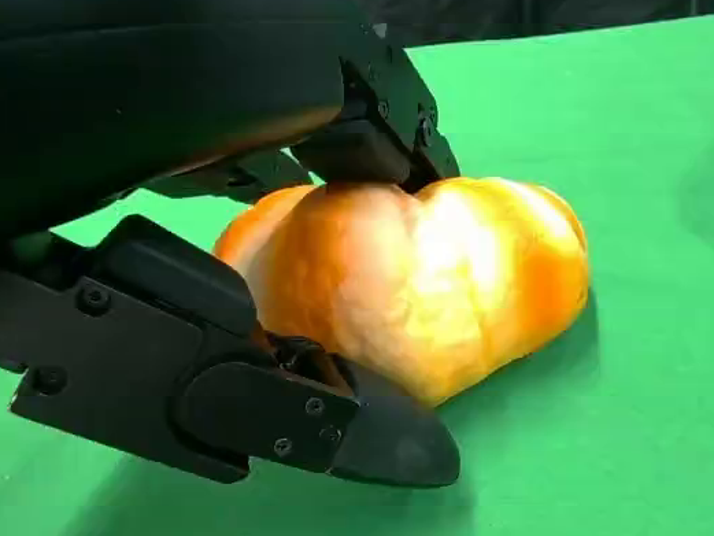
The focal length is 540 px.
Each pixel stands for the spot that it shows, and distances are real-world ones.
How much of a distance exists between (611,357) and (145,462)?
128 millimetres

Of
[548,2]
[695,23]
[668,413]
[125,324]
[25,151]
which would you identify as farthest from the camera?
[548,2]

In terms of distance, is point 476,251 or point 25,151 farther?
point 476,251

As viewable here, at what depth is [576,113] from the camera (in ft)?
1.01

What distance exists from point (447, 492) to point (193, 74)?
0.328 ft

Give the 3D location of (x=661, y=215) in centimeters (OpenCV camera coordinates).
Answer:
(11.2, -1.9, 19.9)

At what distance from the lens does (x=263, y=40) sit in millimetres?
74

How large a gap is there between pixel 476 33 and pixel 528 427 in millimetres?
880

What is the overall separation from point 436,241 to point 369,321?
0.078 feet

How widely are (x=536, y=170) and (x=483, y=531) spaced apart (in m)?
0.18

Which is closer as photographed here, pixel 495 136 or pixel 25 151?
pixel 25 151

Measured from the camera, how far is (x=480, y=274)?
0.12m

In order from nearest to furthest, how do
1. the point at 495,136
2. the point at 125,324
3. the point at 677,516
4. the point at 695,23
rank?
the point at 125,324 → the point at 677,516 → the point at 495,136 → the point at 695,23

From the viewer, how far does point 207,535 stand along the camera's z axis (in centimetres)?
12.2

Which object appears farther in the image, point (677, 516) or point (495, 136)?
point (495, 136)

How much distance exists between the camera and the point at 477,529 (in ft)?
0.36

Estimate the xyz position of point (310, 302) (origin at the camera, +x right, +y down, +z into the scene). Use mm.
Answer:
(-10, 8, 119)

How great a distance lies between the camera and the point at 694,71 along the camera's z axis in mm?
328

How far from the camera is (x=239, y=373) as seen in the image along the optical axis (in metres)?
0.09

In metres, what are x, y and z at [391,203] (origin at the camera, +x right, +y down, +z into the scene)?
(0.008, -0.015, 0.123)

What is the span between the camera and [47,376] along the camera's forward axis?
0.08 meters

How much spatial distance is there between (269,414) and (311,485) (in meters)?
0.05

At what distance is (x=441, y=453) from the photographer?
0.10m
